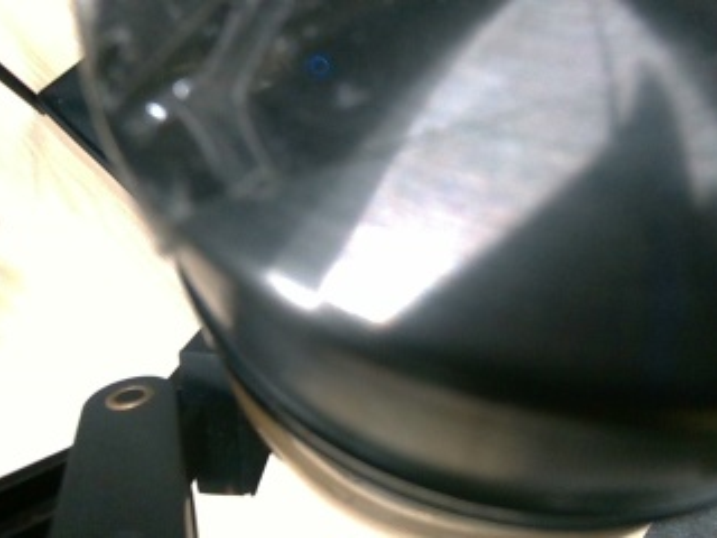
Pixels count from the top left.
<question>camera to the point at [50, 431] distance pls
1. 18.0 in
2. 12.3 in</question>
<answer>1.</answer>
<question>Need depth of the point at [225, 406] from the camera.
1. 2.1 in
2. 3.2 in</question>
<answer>2.</answer>
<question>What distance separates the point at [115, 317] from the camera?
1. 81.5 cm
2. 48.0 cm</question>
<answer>2.</answer>
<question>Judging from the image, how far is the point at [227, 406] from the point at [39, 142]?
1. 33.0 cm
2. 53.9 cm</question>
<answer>2.</answer>
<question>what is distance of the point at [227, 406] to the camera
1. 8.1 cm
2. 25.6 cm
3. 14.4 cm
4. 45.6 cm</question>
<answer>1.</answer>
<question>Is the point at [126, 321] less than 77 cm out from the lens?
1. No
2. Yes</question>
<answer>2.</answer>
